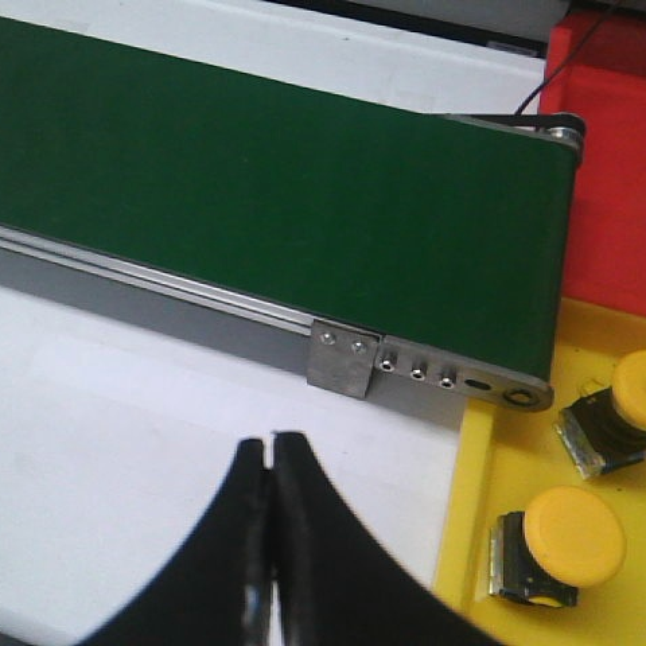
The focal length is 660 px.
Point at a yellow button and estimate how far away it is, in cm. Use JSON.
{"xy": [573, 532], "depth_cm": 25.7}
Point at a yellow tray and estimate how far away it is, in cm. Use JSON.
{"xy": [514, 456], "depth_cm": 35.1}
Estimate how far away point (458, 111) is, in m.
0.482
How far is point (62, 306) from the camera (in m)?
0.401
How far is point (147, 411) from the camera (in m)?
0.366
